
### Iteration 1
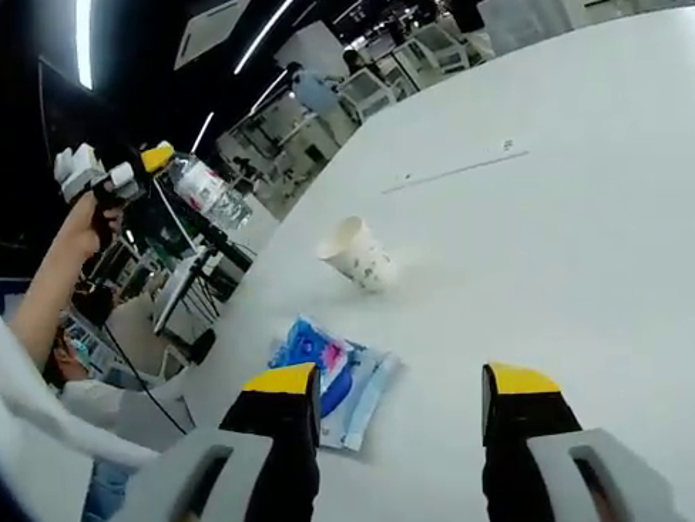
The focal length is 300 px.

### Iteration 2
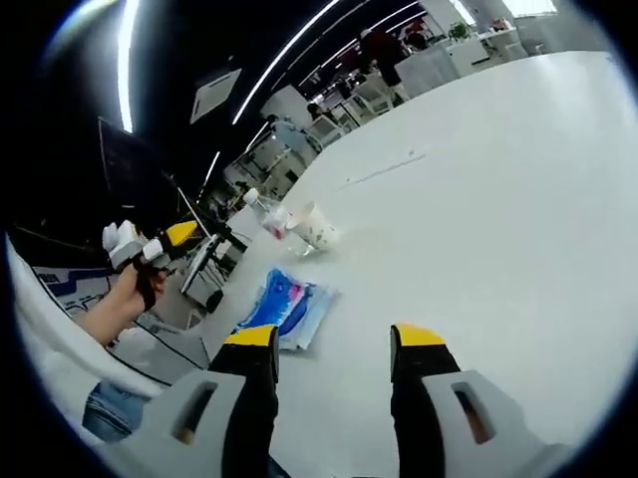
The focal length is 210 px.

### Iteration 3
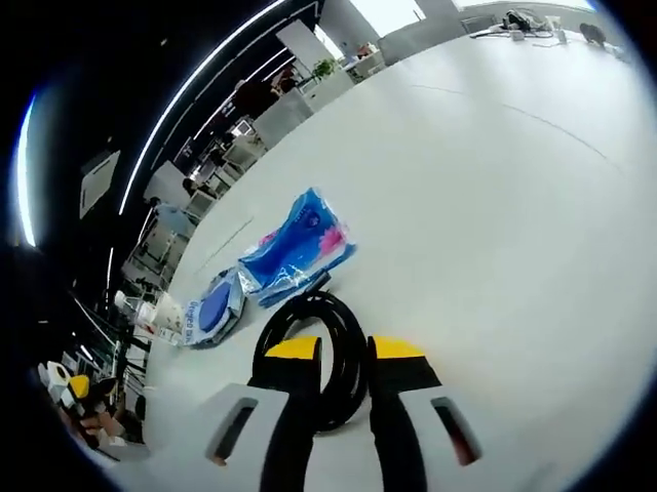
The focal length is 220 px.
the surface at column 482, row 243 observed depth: 12.0 cm
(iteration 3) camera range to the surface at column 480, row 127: 17.7 cm
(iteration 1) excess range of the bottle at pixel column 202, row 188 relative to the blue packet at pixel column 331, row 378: 7.7 cm
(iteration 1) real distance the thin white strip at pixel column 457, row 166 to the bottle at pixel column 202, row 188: 38.7 cm
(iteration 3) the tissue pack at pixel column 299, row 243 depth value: 23.1 cm
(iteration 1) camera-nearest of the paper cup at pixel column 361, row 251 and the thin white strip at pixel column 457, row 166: The paper cup
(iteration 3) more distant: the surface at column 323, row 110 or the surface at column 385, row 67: The surface at column 385, row 67
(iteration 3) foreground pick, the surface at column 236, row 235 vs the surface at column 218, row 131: The surface at column 236, row 235
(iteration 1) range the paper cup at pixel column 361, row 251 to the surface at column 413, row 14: 338.7 cm
